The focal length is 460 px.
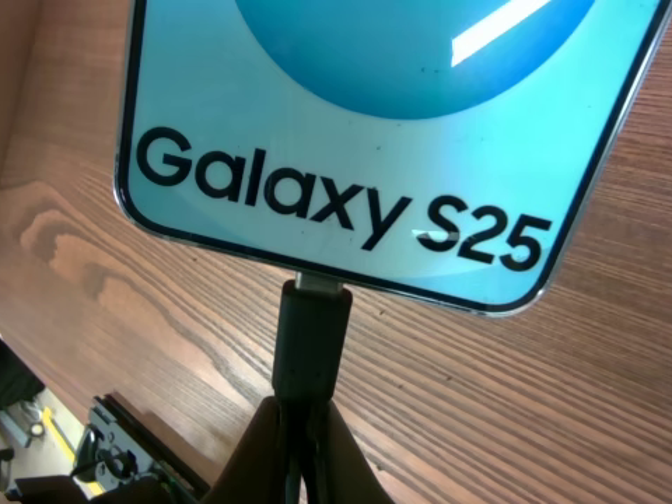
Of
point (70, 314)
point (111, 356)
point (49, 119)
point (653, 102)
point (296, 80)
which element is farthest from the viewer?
point (49, 119)

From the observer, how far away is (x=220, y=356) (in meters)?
0.410

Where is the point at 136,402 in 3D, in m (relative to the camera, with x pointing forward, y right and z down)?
(0.463, -0.211, 0.159)

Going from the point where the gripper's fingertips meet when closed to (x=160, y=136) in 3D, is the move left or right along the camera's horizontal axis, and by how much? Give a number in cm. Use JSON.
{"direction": "left", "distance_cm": 1.8}

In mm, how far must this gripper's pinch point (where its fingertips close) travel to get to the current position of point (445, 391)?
235

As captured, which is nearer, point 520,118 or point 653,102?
point 520,118

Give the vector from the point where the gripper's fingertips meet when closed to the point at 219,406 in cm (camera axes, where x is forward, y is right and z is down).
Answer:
(31.1, -9.9, 10.6)

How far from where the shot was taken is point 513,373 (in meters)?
0.289

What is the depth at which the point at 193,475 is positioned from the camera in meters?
0.411

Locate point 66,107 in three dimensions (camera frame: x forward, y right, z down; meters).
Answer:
(0.581, -0.364, -0.196)

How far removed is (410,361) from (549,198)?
0.269m

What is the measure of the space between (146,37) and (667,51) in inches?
11.95

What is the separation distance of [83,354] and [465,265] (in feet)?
1.854

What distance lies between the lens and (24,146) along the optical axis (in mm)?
632

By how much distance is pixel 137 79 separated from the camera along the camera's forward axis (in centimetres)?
6.4

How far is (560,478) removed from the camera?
27.1 cm

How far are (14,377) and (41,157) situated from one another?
73.44 inches

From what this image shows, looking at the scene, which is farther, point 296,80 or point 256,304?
point 256,304

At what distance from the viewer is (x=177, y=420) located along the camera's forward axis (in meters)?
0.431

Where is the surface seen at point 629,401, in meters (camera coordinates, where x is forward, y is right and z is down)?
(0.259, 0.159, 0.081)

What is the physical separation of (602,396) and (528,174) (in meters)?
0.251

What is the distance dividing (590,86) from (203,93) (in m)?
0.053

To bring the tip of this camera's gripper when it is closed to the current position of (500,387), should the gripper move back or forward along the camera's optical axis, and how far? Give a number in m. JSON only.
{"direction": "forward", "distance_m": 0.197}

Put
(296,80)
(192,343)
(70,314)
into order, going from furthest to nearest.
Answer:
(70,314) > (192,343) > (296,80)

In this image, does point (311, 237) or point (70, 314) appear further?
point (70, 314)

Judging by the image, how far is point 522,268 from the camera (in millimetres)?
70

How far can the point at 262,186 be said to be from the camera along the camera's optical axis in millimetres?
67
